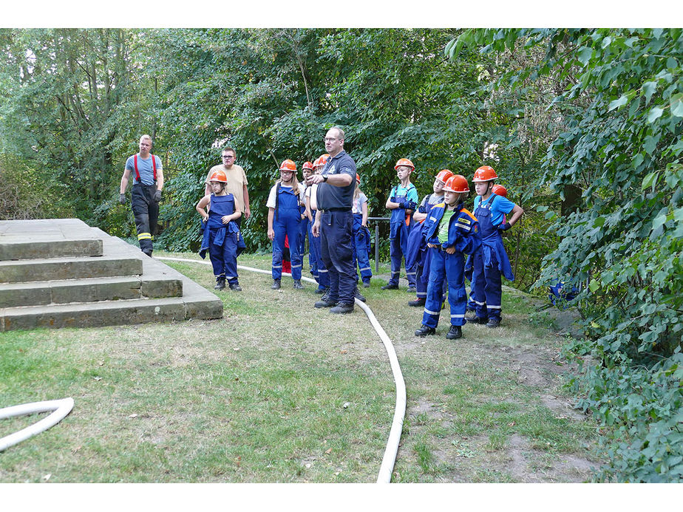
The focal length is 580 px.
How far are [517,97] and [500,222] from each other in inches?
67.5

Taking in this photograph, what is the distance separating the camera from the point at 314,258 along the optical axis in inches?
379

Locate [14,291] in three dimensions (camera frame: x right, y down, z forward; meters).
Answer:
(-3.35, 0.36, 5.90)

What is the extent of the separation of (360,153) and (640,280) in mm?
8657

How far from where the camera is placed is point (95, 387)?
431 centimetres

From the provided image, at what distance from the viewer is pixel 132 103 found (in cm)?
2166

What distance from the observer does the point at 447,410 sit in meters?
4.20

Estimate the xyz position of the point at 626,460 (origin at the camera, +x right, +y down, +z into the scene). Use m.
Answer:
(1.47, 1.05, 2.96)

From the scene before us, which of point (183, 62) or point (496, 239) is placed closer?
point (496, 239)

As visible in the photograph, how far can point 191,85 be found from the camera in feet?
52.2

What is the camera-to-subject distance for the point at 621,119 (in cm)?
461

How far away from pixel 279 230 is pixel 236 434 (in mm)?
5346

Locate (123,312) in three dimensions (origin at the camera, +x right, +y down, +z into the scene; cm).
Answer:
(-231, 60, 610)

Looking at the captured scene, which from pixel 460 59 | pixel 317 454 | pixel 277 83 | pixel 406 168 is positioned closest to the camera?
pixel 317 454

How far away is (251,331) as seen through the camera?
6.18 metres

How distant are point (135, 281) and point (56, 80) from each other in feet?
61.1

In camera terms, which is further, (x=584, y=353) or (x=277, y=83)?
(x=277, y=83)

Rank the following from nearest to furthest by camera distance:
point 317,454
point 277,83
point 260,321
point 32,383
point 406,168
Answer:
point 317,454
point 32,383
point 260,321
point 406,168
point 277,83

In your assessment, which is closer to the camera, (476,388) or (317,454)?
(317,454)

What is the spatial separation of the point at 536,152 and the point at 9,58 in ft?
69.7

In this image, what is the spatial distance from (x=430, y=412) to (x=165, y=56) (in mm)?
17463

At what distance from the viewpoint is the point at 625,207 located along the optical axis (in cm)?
436

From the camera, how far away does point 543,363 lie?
18.0ft
